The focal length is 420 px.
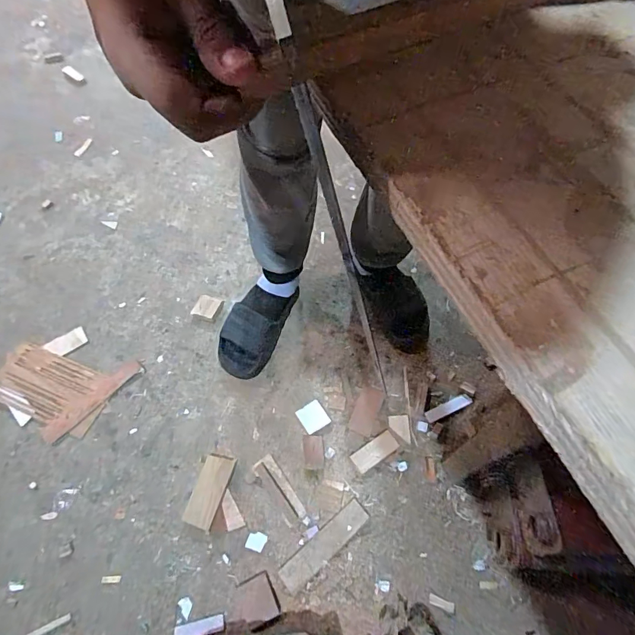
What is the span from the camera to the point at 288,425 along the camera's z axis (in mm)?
834

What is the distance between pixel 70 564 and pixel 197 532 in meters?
0.221

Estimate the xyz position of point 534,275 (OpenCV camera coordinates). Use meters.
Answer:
(0.078, -0.015, 0.151)

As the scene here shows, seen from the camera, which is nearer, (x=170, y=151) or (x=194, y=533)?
(x=194, y=533)

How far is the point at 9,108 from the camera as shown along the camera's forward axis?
1.305m

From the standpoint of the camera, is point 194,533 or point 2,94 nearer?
point 194,533

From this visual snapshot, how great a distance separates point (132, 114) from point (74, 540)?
1.125 metres

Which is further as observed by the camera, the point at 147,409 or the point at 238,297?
the point at 238,297

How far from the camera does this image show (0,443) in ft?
2.713

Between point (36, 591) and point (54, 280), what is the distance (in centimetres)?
64.5

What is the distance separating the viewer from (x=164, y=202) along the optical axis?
1108 millimetres

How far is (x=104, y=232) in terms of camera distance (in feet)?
3.502

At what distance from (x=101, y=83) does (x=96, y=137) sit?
0.244 m

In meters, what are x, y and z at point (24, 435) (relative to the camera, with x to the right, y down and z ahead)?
(-0.586, 0.235, 0.834)

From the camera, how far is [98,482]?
78.9 cm

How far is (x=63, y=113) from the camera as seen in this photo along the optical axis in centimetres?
126.4

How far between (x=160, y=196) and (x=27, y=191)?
375 millimetres

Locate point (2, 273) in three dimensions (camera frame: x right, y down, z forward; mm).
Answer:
(-771, -107, 1022)

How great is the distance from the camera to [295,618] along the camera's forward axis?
675 mm

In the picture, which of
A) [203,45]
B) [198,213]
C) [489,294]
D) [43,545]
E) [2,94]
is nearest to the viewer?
[489,294]

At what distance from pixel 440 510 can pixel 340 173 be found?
869 millimetres

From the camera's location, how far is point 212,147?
1194mm

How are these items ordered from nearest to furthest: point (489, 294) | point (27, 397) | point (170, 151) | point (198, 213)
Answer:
point (489, 294), point (27, 397), point (198, 213), point (170, 151)
